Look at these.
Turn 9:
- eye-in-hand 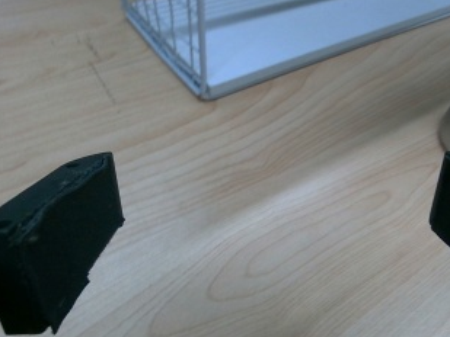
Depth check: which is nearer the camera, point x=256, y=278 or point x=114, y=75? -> point x=256, y=278
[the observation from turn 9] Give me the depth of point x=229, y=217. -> approx. 17.7 cm
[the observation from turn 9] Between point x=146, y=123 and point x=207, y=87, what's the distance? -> approx. 5.1 cm
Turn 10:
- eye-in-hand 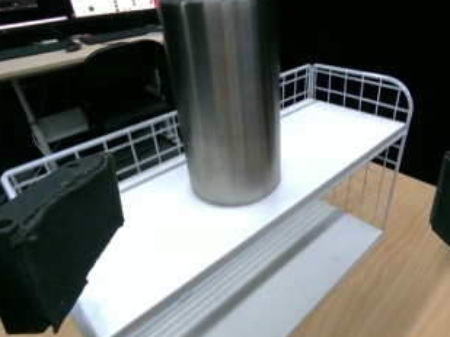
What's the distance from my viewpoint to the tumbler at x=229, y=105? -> approx. 22.8 cm
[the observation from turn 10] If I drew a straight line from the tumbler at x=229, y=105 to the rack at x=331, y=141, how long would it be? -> approx. 16.7 cm
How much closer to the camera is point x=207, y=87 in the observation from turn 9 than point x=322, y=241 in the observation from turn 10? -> 23.3 cm
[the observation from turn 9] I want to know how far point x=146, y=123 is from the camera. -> approx. 22.3 cm
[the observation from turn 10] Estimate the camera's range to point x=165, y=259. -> approx. 23.3 cm
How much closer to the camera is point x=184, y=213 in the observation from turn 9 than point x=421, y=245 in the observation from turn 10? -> 27.9 cm
